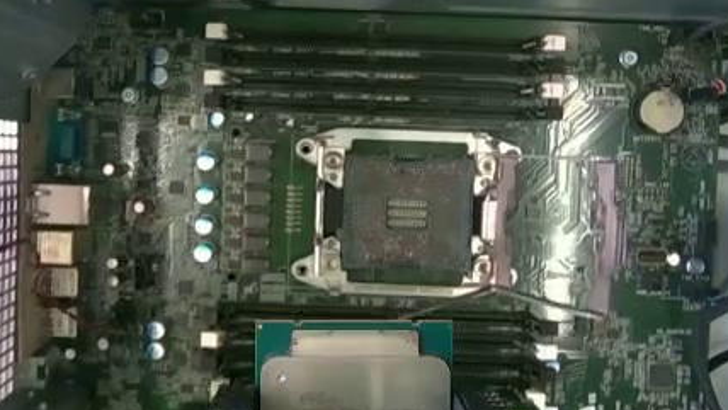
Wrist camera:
Q: How wide is the cpu socket at pixel (412, 205), so I know how far to open the claw? Answer in centimetres.
A: around 8.5cm
Q: Compute the depth of the cpu socket at pixel (412, 205) in camera coordinates. Answer in centimetres.
A: around 30.9cm
Q: Work out how far the motherboard is from the camera's viewpoint. Answer in centimetres.
A: around 30.8cm
